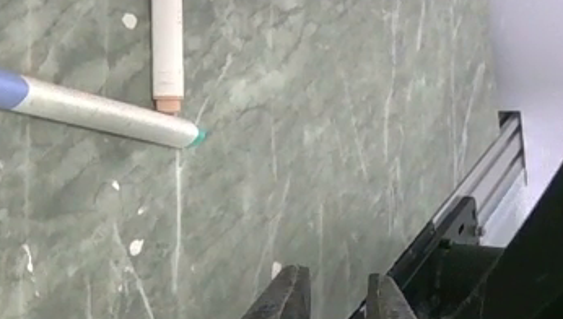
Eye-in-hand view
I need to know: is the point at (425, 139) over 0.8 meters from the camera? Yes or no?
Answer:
no
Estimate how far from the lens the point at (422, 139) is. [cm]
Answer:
56.5 centimeters
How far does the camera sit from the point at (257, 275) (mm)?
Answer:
380 millimeters
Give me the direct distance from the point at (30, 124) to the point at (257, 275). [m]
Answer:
0.157 meters
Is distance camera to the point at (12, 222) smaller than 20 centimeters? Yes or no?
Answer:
no
